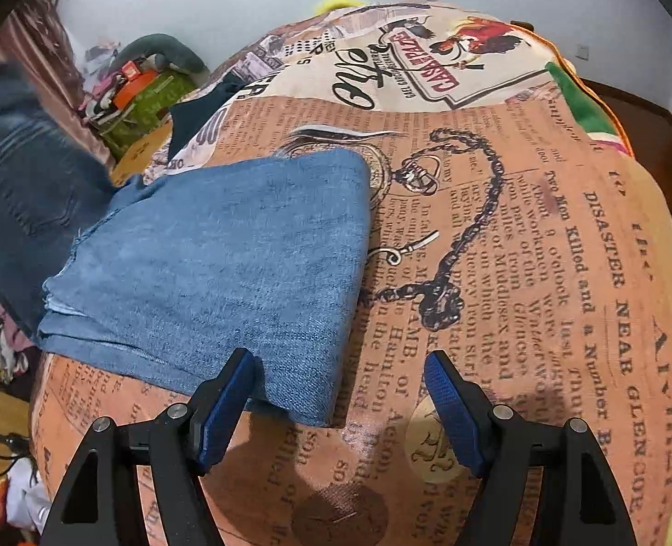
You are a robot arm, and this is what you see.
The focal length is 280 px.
Q: Estimate the camera's range to the pants at (218,265). [cm] Format: JSON
A: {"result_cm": 14.8}
Q: What is the distance between the camera and the newspaper-print bedspread at (530,256) (cm)? Format: JSON
A: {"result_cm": 12.5}
Q: What's the camera depth reading for the dark garment at (199,113) (cm)? Format: JSON
A: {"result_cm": 46.8}
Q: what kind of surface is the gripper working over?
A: bed with a printed cover
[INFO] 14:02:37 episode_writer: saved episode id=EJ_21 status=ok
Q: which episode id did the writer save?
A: The saved episode id is EJ_21.
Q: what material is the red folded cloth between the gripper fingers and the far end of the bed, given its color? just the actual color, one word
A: Blue
Q: Are the camera and the spot at (321,257) separated by more than 7 cm? Format: JSON
A: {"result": true}
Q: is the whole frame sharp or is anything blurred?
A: mostly sharp, upper left edge blurred
